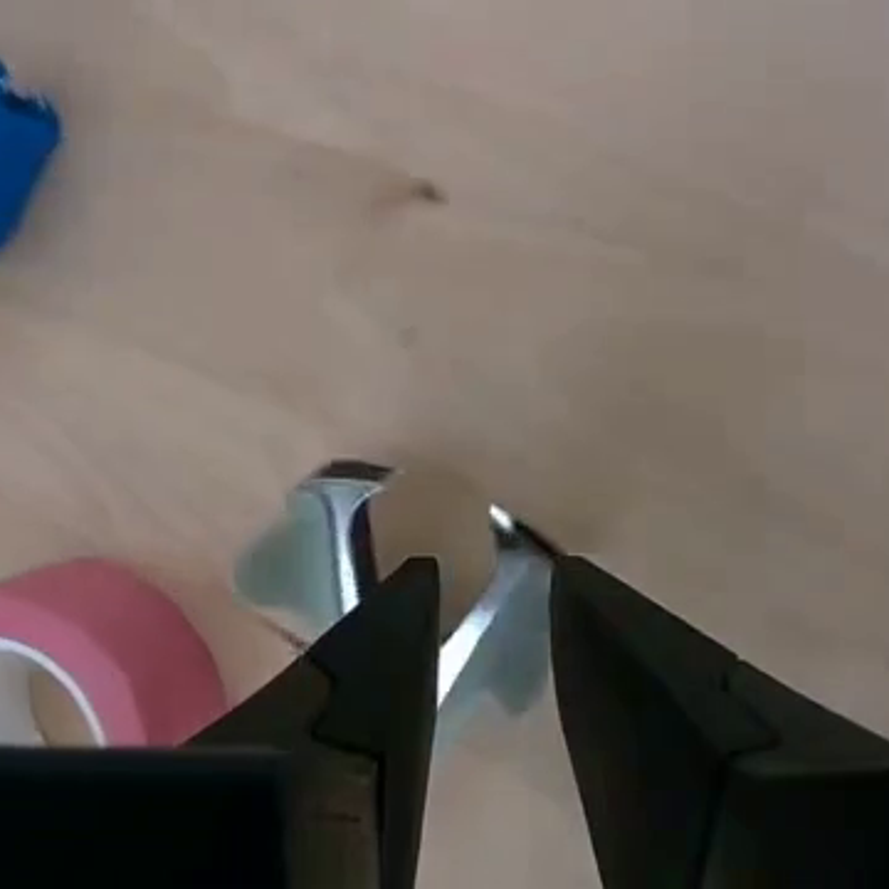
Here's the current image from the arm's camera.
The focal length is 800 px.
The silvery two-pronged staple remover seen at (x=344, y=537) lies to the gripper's left.
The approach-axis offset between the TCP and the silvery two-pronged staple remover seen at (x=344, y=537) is 0.034 meters.
